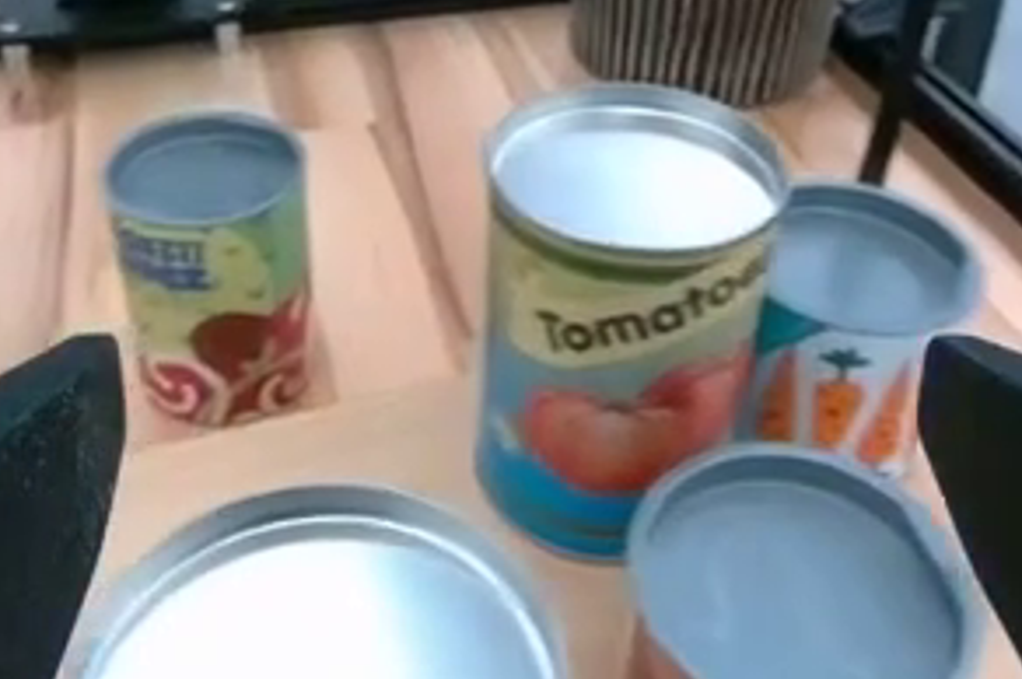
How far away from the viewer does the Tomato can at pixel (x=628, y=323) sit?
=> 237 millimetres
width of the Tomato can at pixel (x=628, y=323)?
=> 60 millimetres
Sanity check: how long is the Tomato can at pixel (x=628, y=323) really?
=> 108 millimetres
